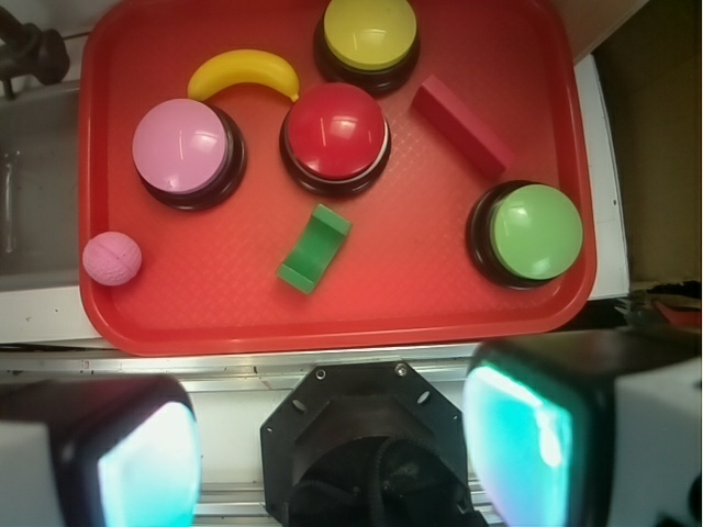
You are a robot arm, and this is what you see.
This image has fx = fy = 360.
**Question:** How far is pixel x=85, y=181 from where the picture was taken?
**Answer:** 30.0 cm

**Question:** Range to pixel x=201, y=86?
**Answer:** 29.6 cm

**Question:** What is the distance between the camera and pixel x=529, y=160?
**Answer:** 30.9 cm

**Question:** depth from camera for pixel x=220, y=223
**Answer:** 31.0 cm

**Question:** Find the depth of pixel x=600, y=187.
**Answer:** 31.5 cm

**Question:** depth from camera for pixel x=105, y=352
**Answer:** 31.4 cm

**Question:** Let me know the depth of pixel x=20, y=179.
**Answer:** 32.6 cm

